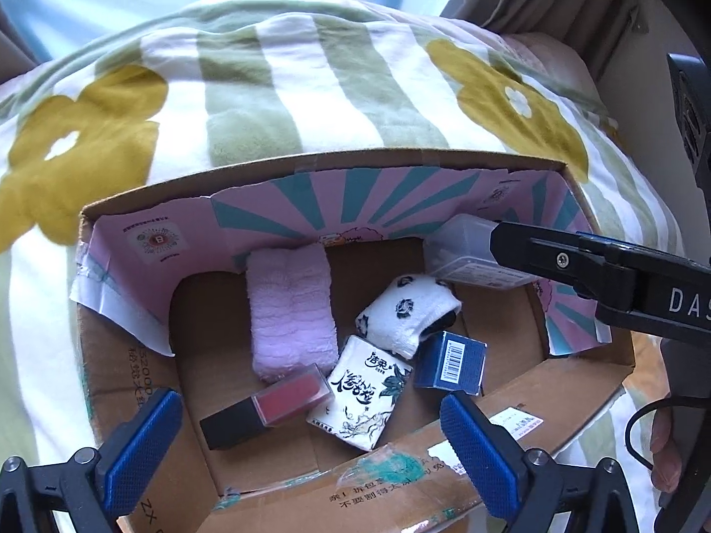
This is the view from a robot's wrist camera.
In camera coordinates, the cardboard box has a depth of 143 mm.
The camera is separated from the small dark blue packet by 182 mm.
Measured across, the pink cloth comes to 47 mm.
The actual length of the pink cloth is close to 70 mm.
